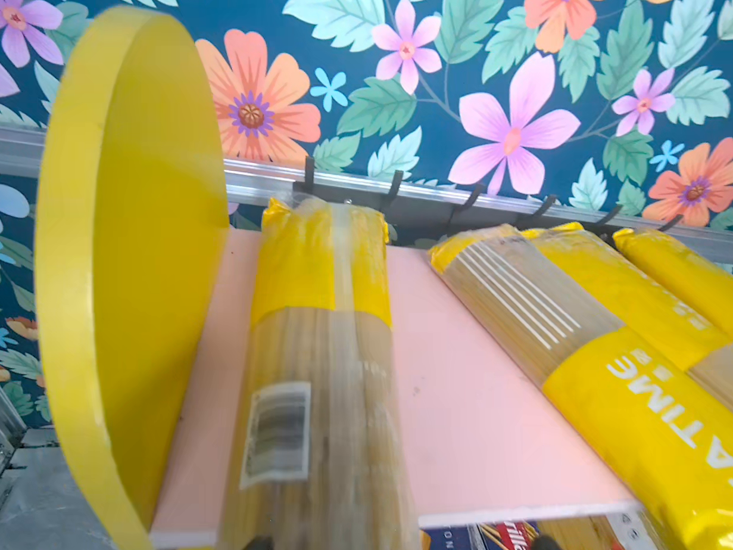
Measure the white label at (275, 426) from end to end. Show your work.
Real span ≈ 3.8 cm
Opposite edges: (274, 480), (277, 384)
Apparent span = √((277 − 274)² + (480 − 384)²) = 96 px
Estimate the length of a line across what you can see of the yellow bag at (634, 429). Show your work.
Real span ≈ 6.5 cm
Opposite edges: (604, 460), (687, 376)
Apparent span = √((687 − 604)² + (460 − 376)²) = 118 px
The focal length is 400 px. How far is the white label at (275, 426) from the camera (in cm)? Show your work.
Depth = focal length × real span ÷ apparent span = 400 × 3.8 ÷ 96 = 15.8 cm
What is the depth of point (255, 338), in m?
0.188
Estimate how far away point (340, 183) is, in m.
0.388
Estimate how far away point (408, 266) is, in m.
0.303
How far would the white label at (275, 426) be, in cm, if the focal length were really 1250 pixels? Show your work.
Depth = focal length × real span ÷ apparent span = 1250 × 3.8 ÷ 96 = 49.5 cm
